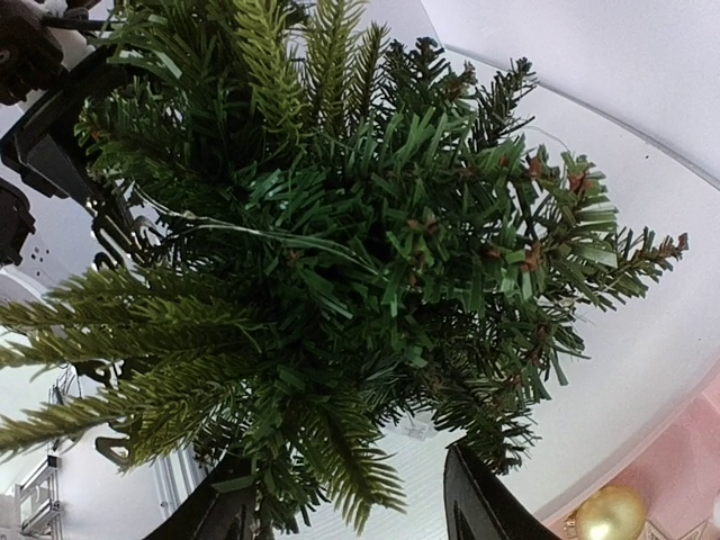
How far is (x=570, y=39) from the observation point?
1.271ft

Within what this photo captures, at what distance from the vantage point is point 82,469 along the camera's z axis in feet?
1.952

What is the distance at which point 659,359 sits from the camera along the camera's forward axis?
267 millimetres

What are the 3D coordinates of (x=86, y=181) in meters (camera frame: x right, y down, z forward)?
(-0.121, -0.040, 0.144)

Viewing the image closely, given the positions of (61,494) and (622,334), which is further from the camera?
(61,494)

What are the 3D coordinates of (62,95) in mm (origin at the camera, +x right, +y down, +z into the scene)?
(-144, -87, 141)

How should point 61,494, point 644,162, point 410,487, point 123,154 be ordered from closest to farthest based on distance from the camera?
point 123,154, point 410,487, point 644,162, point 61,494

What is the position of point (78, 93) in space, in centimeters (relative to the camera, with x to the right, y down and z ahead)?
(-13.3, -8.6, 14.2)

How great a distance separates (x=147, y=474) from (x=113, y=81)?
0.583 metres

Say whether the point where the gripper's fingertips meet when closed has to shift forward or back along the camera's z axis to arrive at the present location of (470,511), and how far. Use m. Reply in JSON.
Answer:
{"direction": "back", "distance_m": 0.022}

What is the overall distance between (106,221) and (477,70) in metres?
0.638

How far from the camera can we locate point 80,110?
14.4 centimetres

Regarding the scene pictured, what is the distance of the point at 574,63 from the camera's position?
417 mm

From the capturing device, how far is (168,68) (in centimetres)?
9.8

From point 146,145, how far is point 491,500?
130mm

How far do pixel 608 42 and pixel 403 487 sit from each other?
54.4 cm

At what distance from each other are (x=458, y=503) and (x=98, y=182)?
18.7cm

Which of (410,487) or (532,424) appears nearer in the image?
(532,424)

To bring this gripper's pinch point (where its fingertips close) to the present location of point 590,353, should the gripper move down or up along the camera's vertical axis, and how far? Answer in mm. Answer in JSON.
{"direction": "down", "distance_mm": 25}

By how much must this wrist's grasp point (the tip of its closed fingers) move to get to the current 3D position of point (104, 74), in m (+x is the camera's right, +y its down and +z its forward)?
(-0.120, -0.147, 0.051)

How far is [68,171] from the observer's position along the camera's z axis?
141mm

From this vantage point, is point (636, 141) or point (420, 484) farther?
point (636, 141)

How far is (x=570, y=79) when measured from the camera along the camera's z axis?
44.7cm

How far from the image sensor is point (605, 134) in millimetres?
400

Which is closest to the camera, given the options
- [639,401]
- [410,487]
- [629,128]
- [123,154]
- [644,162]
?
[123,154]

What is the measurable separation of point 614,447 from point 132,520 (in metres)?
0.668

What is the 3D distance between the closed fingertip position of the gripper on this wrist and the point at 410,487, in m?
0.290
